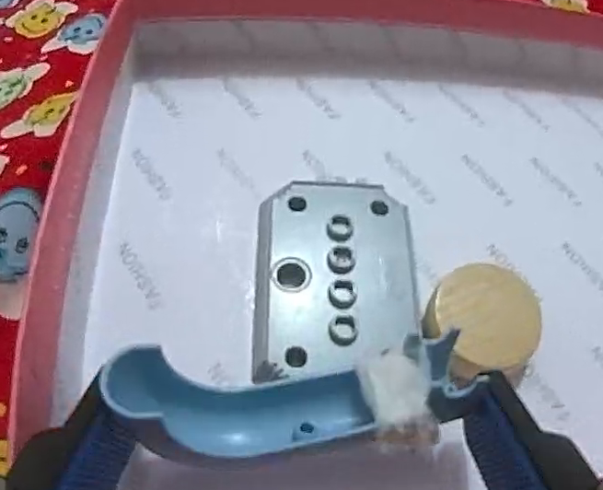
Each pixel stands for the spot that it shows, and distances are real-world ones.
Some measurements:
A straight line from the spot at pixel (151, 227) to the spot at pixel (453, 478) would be 0.106m long.
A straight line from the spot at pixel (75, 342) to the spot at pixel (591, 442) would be 0.137m long.
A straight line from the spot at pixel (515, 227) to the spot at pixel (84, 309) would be 0.129m long.
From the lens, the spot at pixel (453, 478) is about 0.126m away.
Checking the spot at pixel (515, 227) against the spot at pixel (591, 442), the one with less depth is the spot at pixel (591, 442).
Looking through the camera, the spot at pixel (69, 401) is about 0.122m away.
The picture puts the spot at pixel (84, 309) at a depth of 0.139m.
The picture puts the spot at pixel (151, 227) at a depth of 0.158m.
